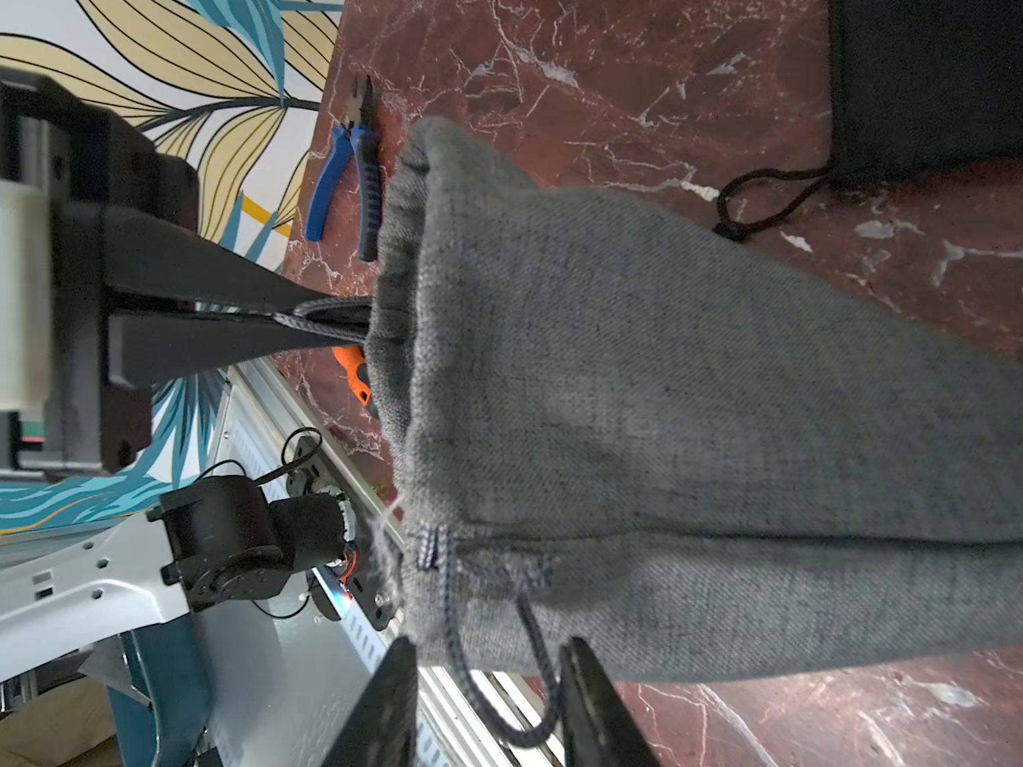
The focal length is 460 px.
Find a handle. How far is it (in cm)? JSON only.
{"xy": [340, 154], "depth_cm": 43.2}
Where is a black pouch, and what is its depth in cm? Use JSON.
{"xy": [958, 80], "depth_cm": 17.0}
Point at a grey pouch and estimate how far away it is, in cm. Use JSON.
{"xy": [715, 469], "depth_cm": 11.6}
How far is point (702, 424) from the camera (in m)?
0.12
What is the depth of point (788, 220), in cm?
21.5
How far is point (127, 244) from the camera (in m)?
0.12
